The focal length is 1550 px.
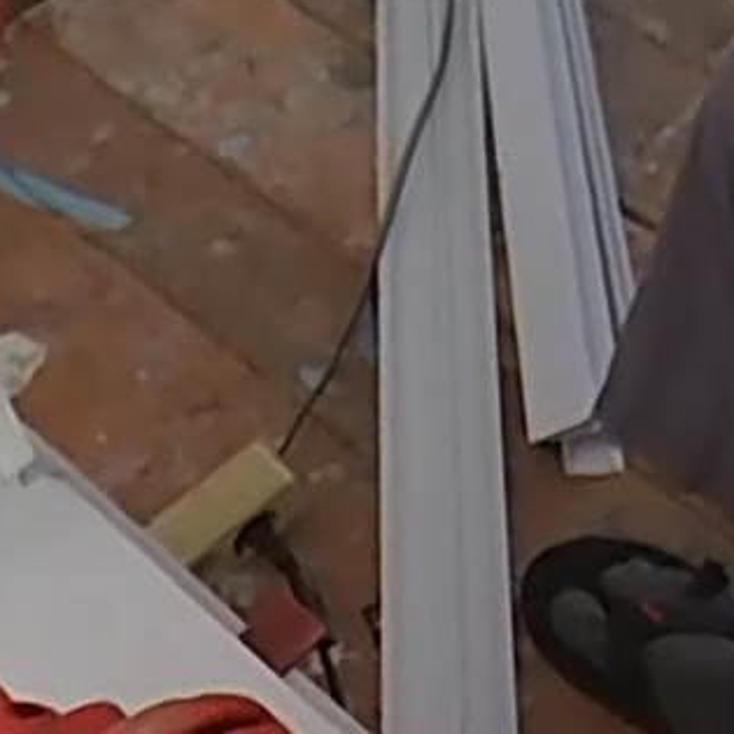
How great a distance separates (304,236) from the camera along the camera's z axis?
3.888 ft

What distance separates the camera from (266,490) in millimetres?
1003

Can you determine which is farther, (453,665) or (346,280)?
(346,280)

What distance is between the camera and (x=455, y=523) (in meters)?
1.01

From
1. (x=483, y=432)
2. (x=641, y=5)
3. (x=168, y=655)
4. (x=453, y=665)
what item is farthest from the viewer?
(x=641, y=5)

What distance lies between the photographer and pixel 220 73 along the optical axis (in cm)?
133.7

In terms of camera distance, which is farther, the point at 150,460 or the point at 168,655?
the point at 150,460

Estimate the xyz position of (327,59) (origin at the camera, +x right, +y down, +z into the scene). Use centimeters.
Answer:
(-3.3, -26.0, 134.3)

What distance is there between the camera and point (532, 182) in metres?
1.21

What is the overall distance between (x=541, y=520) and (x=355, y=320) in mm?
223

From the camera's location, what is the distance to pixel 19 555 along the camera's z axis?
1.479 ft

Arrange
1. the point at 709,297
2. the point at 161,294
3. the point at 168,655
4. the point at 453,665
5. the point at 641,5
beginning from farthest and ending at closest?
the point at 641,5
the point at 161,294
the point at 453,665
the point at 709,297
the point at 168,655

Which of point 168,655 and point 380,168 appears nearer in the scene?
point 168,655

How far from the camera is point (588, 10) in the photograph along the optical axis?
4.360ft

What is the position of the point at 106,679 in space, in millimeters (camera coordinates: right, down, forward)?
(-76, 91, 450)

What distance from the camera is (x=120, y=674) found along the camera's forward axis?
0.45 m

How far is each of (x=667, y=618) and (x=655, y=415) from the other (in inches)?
7.51

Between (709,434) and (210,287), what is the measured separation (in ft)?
1.83

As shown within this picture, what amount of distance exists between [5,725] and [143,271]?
36.92 inches

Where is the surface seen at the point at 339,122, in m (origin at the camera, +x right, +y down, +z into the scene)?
(-0.023, -0.200, 1.298)

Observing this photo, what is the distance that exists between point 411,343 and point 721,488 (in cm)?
38.6

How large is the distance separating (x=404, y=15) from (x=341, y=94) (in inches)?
3.57

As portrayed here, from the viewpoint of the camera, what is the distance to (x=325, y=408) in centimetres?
110.0
